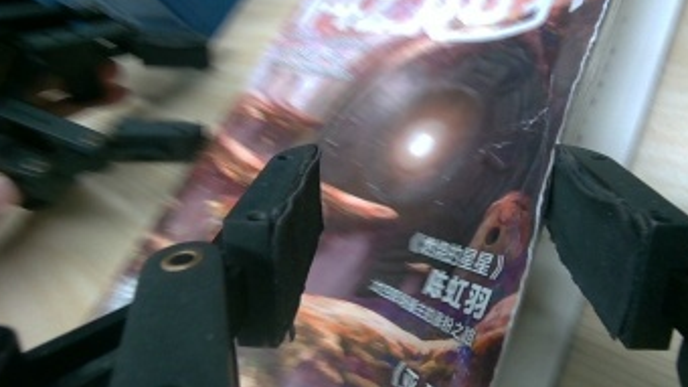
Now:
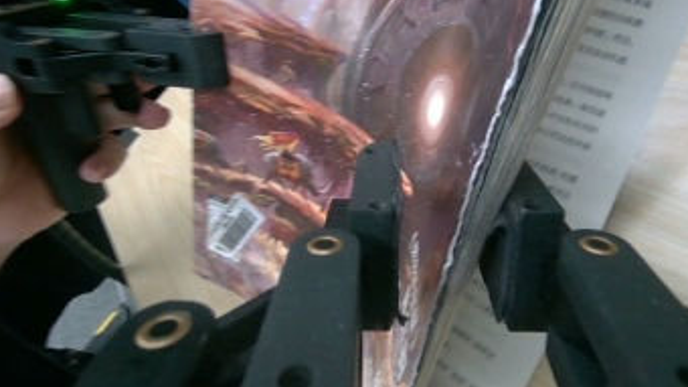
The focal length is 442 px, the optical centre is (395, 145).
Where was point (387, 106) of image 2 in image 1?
moved
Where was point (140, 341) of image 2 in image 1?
on the gripper
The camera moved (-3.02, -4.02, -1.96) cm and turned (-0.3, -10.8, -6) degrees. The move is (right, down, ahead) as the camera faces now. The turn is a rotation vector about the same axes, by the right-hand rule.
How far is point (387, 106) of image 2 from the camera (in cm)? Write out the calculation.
In image 1: it moved, so can't triangulate
Depth: about 14.8 cm
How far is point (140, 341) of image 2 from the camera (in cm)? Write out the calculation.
In image 1: it moves with the camera, so can't triangulate
Depth: about 5.4 cm
